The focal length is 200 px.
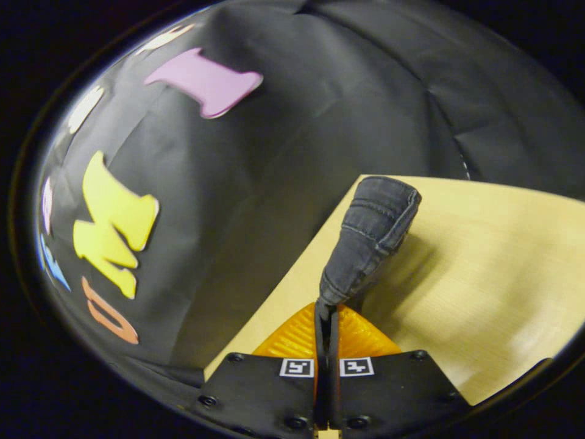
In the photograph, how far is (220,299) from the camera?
46.0 cm

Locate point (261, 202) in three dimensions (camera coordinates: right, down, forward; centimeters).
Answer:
(-6.8, -4.3, 42.8)

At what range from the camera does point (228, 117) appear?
352 millimetres

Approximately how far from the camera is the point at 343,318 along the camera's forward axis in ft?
0.354

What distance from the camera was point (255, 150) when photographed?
394mm

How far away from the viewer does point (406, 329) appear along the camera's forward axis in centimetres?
15.1

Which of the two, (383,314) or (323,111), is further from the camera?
(323,111)

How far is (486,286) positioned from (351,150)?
452mm

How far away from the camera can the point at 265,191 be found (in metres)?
0.426

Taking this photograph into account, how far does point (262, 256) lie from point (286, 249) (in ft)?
0.200

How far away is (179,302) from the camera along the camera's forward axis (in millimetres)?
430

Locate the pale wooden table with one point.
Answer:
[499, 262]

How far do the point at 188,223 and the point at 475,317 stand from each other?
492 mm

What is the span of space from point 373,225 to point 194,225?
389 millimetres

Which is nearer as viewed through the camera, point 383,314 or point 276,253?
point 383,314

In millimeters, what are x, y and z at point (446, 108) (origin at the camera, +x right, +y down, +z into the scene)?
(480, -431, 391)

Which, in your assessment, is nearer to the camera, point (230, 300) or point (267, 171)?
point (267, 171)

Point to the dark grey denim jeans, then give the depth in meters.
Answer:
(370, 234), 0.097 meters

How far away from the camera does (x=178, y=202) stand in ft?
1.220
